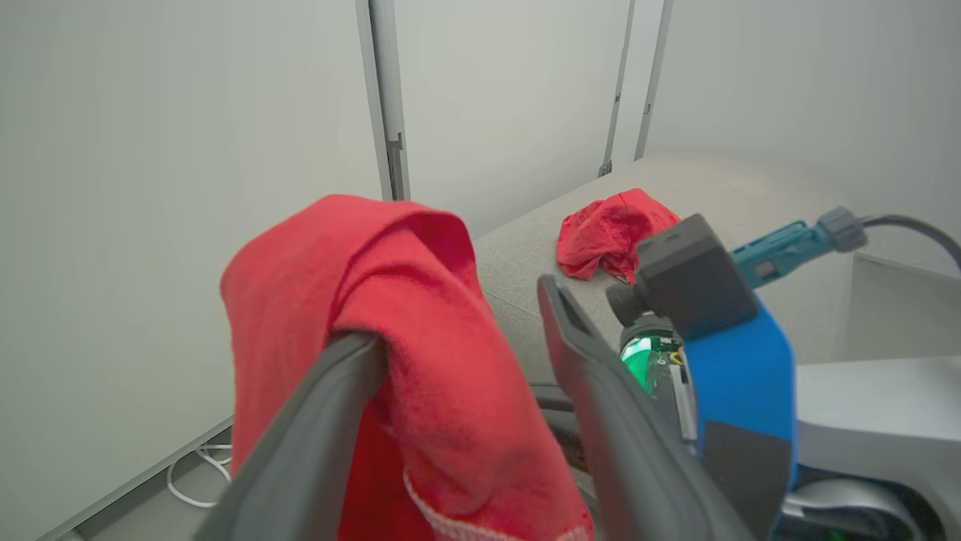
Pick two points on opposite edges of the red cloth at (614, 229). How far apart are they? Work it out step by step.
Physical size ≈ 15.0 cm
Opposite edges: (578, 277), (643, 192)
Size in pixels = √((643 - 578)² + (277 - 192)²) = 107 px
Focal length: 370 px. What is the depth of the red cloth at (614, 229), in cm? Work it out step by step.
Distance from the camera = focal length · physical size / size in pixels = 370 · 15.0 / 107 = 51.9 cm
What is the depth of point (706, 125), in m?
1.238
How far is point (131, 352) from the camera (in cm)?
51.1
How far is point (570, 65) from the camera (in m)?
1.122
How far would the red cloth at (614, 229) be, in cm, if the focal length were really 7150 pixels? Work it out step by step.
Distance from the camera = focal length · physical size / size in pixels = 7150 · 15.0 / 107 = 1002.3 cm
